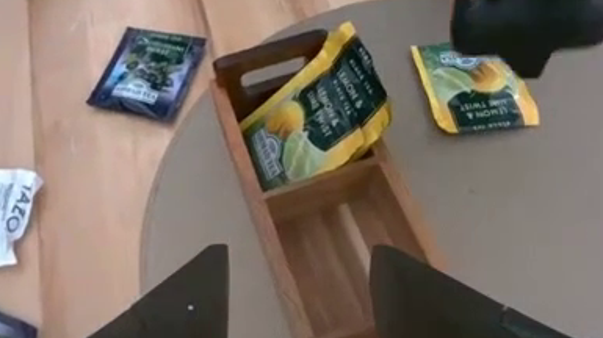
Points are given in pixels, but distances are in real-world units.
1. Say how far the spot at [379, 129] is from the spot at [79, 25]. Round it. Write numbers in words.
twenty-six centimetres
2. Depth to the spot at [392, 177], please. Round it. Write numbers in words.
twenty-seven centimetres
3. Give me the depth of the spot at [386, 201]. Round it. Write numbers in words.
twenty-eight centimetres
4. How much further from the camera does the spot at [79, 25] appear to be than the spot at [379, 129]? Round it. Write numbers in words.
thirteen centimetres
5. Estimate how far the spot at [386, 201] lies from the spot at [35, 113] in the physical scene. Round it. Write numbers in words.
twenty-five centimetres
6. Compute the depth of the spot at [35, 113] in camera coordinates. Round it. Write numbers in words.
thirty-five centimetres
